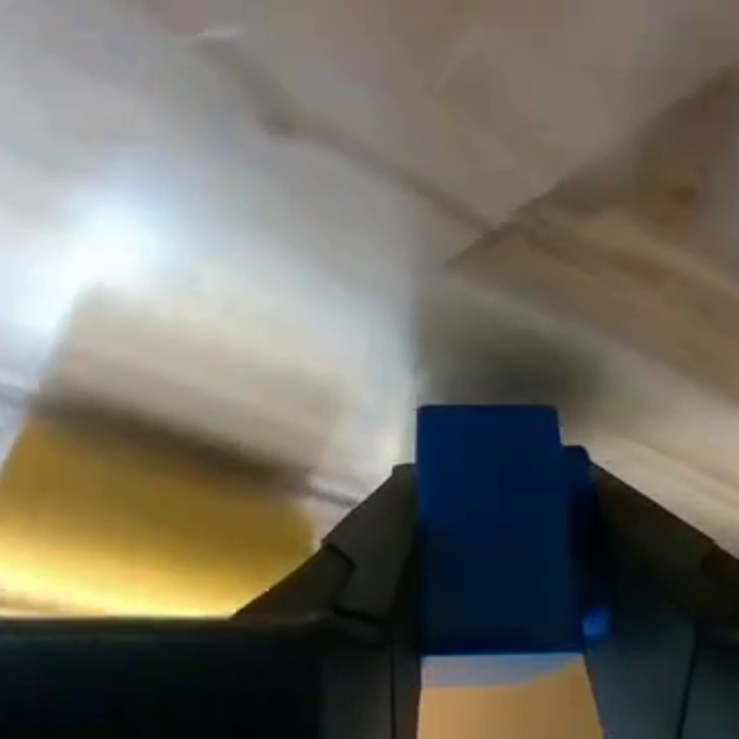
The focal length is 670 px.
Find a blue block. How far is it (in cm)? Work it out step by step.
Position in the image: (491, 522)
Opposite edges: (507, 404), (515, 653)
Span in pixels = sqrt((515 - 507)^2 + (653 - 404)^2) = 249 px
Real span: about 3.0 cm
Distance from the camera = focal length * real span / span in pixels = 670 * 3.0 / 249 = 8.1 cm
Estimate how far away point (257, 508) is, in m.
0.14
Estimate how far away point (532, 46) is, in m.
0.05
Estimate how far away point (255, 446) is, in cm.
12.3
